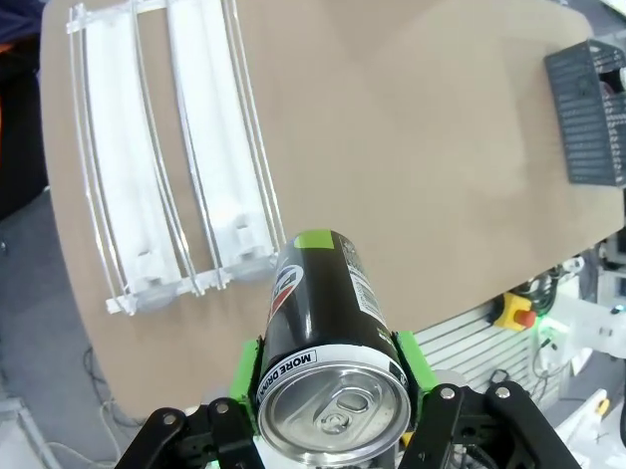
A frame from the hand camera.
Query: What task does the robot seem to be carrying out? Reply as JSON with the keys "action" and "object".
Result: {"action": "holding or moving", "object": "drink can"}
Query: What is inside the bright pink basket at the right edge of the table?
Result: The basket at the right edge is grey, not bright pink, and only part of its contents can be seen.
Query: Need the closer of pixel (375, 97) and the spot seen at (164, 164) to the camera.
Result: the spot seen at (164, 164)
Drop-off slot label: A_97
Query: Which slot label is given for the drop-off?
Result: A_97
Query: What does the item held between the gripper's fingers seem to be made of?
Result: It seems to be made of metal, probably aluminium.
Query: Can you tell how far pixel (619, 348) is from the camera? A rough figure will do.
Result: approximately 57 centimetres
